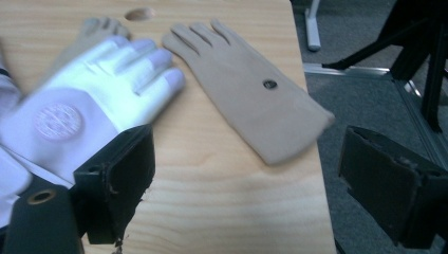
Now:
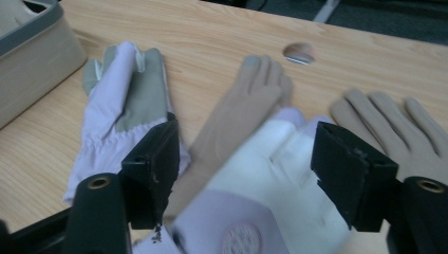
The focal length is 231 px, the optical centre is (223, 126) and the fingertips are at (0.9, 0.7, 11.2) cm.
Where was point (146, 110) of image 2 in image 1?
out of view
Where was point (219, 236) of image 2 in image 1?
[31, 116]
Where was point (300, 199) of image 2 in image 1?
[116, 82]
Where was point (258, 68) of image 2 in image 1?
[96, 24]
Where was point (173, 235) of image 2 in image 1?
out of view
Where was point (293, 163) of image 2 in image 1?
[110, 62]
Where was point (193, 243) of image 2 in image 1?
[8, 131]
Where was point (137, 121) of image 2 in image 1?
out of view
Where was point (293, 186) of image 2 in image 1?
[108, 75]
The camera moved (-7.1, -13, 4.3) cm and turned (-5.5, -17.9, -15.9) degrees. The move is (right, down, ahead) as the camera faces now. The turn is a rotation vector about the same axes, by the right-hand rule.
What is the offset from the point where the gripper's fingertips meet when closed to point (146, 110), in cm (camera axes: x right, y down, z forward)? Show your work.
Same point in image 1: out of view, so can't triangulate
Estimated depth ≈ 25.8 cm
Right of the camera = (x - centre x) · depth / focal length = (146 - 223) · 25.8 / 231 = -8.6 cm
Down from the camera = (y - centre y) · depth / focal length = (110 - 126) · 25.8 / 231 = -1.8 cm
Offset = (right, down, depth) - fingertips = (-8.6, -1.8, 25.8) - (0.9, 0.7, 11.2) = (-9.5, -2.5, 14.6) cm
Would closing now pinch that exact spot? no
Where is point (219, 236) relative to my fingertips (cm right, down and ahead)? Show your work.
Same point in image 1: (31, 116)
Lens distortion: small
Corrected for the turn = (31, 116) rotated by (5.5, 17.9, 15.9) degrees = (138, 62)
Parallax in y = 62 - 236 = -174 px
Pixels from centre = 62 - 126 = -64 px
Depth = (focal length · move down - pixels from centre · move ahead) / parallax = (231 · (-13) - (-64) · 4.3) / (-174) = (-3003 - (-275.2)) / (-174) = -2727.8 / (-174) = 15.7 cm
Right of the camera = (x - centre x) · depth / focal length = (219 - 223) · 15.7 / 231 = -0.3 cm
Down from the camera = (y - centre y) · depth / focal length = (236 - 126) · 15.7 / 231 = 7.5 cm
Offset = (right, down, depth) - fingertips = (-0.3, 7.5, 15.7) - (0.9, 0.7, 11.2) = (-1.2, 6.8, 4.5) cm
Would closing now pinch that exact spot? no
